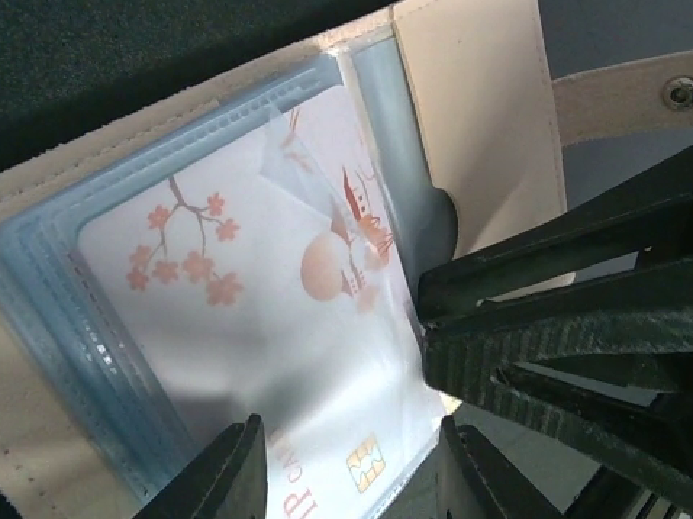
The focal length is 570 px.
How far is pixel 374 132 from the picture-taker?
0.395ft

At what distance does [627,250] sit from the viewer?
0.422 ft

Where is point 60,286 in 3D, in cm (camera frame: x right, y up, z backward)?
(-4.0, -0.4, -8.0)

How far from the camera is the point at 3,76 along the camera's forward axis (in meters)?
0.080

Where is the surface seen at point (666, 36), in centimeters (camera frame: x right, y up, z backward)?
(13.9, 9.6, -24.3)

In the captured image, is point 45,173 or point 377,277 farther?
point 377,277

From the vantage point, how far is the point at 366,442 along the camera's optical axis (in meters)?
0.122

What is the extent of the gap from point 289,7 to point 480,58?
5.3cm

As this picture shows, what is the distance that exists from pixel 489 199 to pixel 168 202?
9.4 cm

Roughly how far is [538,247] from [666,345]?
0.035m

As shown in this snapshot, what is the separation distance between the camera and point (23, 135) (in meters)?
0.082

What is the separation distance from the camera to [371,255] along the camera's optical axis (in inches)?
4.57

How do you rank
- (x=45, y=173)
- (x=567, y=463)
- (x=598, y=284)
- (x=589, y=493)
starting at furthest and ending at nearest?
(x=589, y=493) → (x=567, y=463) → (x=598, y=284) → (x=45, y=173)

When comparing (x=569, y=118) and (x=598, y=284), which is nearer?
(x=598, y=284)

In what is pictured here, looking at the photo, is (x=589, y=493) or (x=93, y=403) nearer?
(x=93, y=403)

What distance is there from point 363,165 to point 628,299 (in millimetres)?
56

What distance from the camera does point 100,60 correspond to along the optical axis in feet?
0.290

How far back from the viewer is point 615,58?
0.212 meters

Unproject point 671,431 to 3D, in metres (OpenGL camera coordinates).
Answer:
(0.072, -0.038, -0.124)

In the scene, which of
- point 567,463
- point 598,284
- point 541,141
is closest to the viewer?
point 598,284

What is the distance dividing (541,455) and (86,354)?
0.175 m

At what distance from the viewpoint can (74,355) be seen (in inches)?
3.28

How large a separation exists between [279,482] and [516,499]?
2.17 inches
